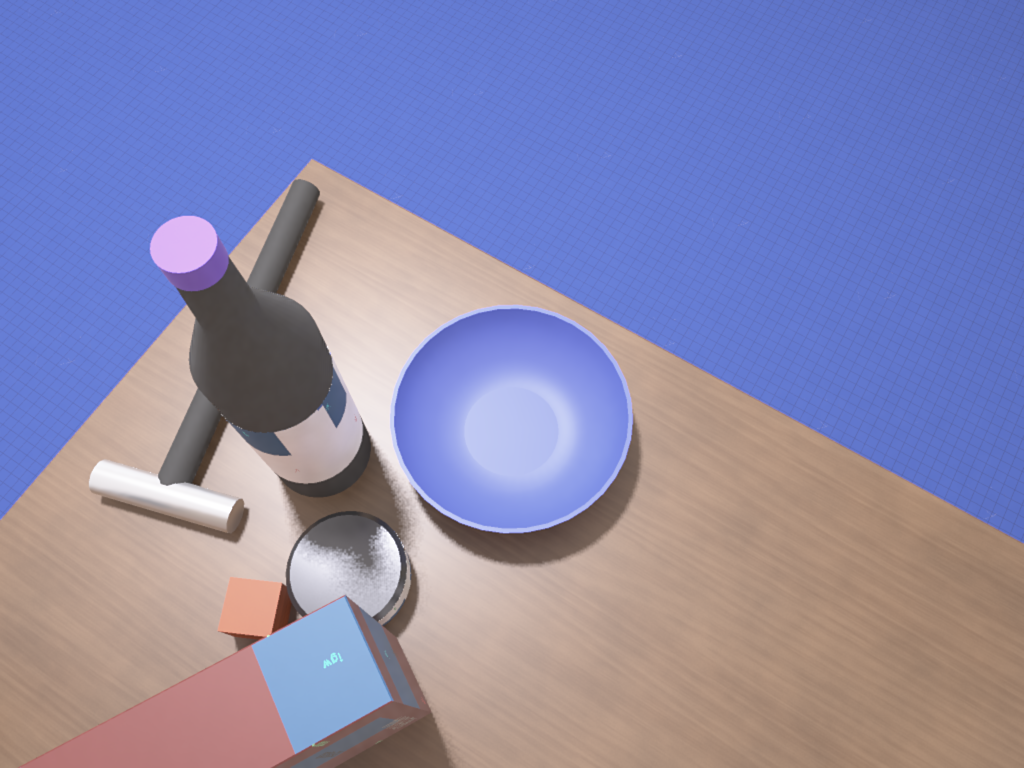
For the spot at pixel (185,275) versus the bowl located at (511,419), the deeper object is the bowl located at (511,419).
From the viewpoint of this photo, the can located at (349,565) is 595 mm away.
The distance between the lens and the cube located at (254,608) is 583 mm.
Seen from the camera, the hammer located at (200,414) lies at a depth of 649 mm.
